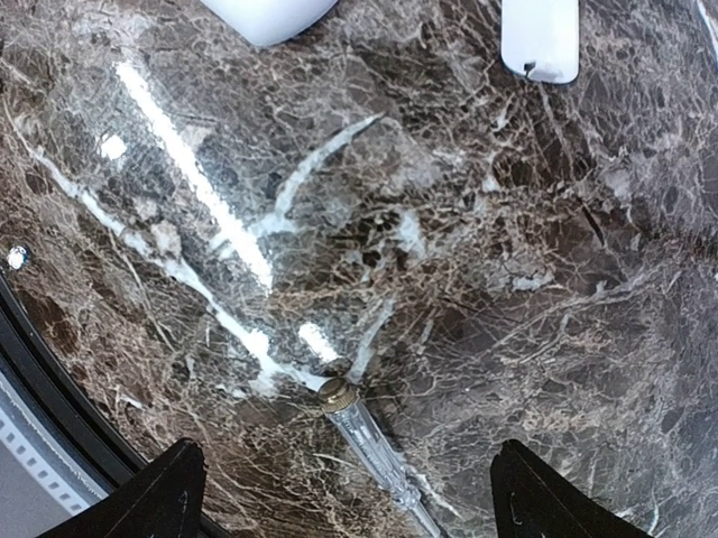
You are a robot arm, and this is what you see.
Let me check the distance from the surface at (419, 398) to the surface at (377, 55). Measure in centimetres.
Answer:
12 centimeters
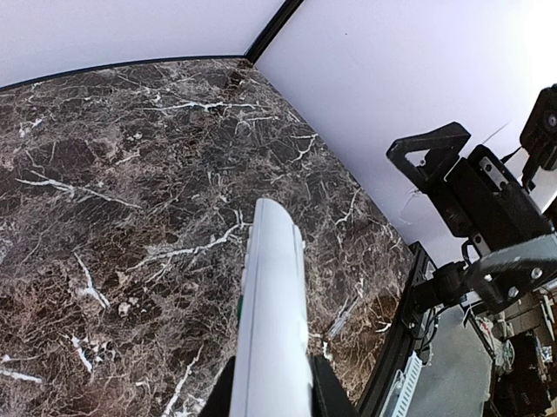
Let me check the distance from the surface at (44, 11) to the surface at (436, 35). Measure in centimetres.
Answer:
77 centimeters
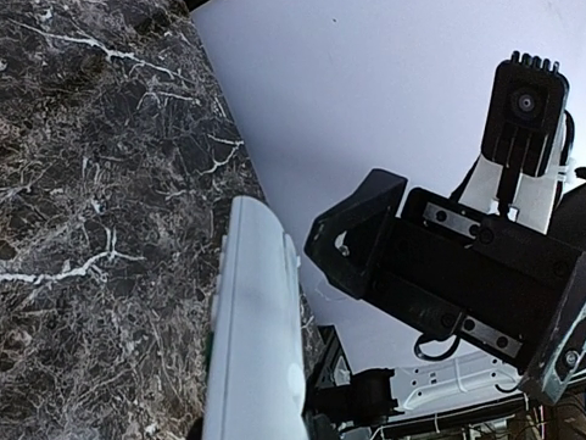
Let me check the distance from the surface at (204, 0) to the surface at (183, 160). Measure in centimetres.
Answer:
41 centimeters
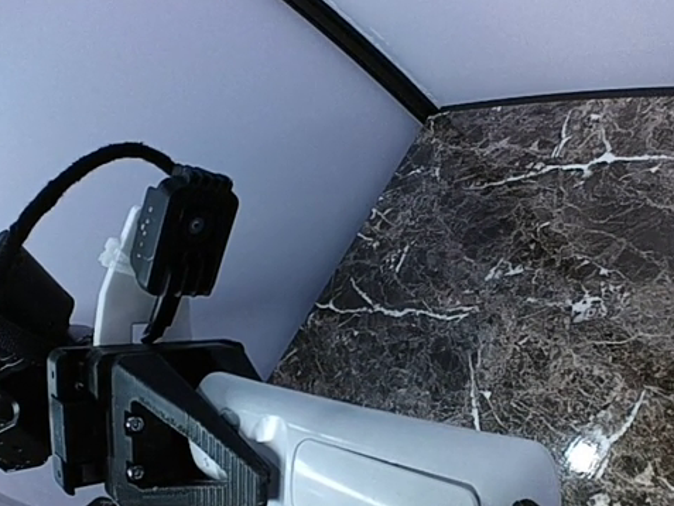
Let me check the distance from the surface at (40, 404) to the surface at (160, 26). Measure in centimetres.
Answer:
54 centimeters
